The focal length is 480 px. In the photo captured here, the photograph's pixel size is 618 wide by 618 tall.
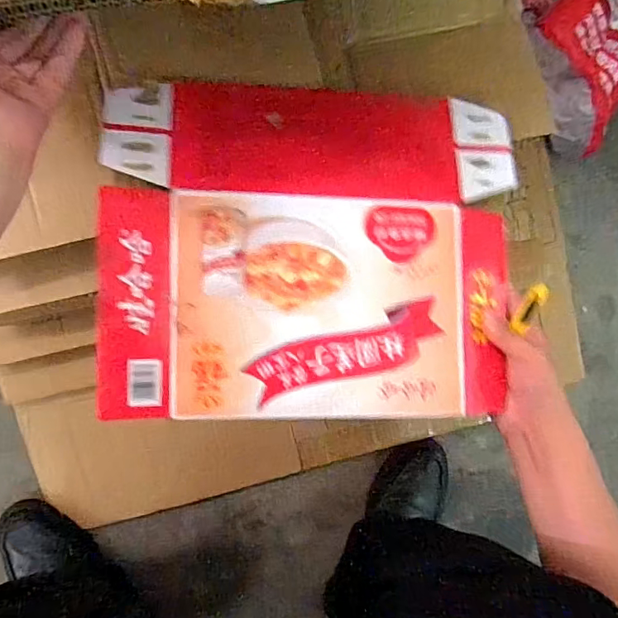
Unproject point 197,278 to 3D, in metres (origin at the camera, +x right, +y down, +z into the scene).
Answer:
(-0.101, -0.026, 0.425)

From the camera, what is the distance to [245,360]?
1.418ft

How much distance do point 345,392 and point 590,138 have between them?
56.3 cm

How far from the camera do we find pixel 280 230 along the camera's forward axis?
44.4 centimetres

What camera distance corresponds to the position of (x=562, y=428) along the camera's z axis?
46.9 cm

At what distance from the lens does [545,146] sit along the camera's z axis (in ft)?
2.447

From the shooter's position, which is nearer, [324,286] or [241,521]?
[324,286]

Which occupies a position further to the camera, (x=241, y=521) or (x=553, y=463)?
(x=241, y=521)

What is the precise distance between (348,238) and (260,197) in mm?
91

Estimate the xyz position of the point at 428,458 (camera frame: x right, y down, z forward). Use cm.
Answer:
(17.1, 21.9, 69.5)

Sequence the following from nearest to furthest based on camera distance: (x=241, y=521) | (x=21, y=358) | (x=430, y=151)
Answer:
1. (x=430, y=151)
2. (x=21, y=358)
3. (x=241, y=521)

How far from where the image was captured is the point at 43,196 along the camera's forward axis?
0.451m

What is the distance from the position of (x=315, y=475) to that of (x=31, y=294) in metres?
0.442

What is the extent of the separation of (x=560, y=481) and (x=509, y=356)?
0.410 feet

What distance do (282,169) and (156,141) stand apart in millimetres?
118

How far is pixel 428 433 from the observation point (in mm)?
698

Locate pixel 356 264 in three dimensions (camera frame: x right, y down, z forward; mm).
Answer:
(43, -40, 454)

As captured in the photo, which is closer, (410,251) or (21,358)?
(410,251)

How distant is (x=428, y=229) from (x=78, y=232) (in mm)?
344

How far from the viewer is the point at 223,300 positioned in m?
0.429

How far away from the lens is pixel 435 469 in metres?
0.692

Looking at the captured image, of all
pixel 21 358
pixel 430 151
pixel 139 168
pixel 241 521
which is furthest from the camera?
pixel 241 521

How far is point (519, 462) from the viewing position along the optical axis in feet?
1.595
